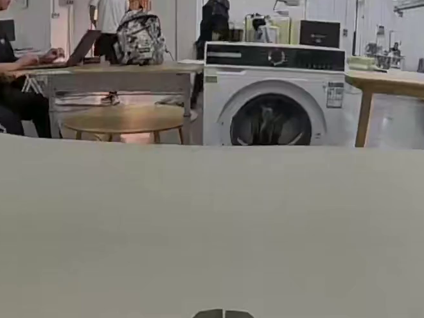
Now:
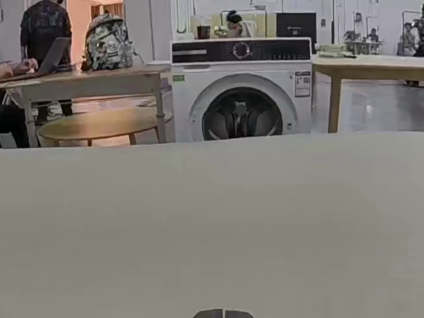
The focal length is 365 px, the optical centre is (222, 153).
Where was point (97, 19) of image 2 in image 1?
[130, 13]
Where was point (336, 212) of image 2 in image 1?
[379, 229]
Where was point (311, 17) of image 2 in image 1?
[335, 27]
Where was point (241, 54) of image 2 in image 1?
[275, 60]
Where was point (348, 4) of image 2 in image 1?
[372, 17]
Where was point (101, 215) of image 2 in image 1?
[140, 216]
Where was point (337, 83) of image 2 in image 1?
[368, 96]
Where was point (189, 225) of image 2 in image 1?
[234, 233]
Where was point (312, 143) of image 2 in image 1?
[347, 156]
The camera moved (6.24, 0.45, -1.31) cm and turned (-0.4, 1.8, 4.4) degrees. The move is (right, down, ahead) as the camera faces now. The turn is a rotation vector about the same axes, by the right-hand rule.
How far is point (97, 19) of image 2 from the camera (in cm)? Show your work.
Same point in image 1: (130, 13)
Lens distortion: too large to triangulate
Depth ≈ 171.5 cm
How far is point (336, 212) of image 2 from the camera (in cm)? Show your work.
Same point in image 1: (379, 229)
Lens distortion: too large to triangulate
Depth ≈ 59.4 cm
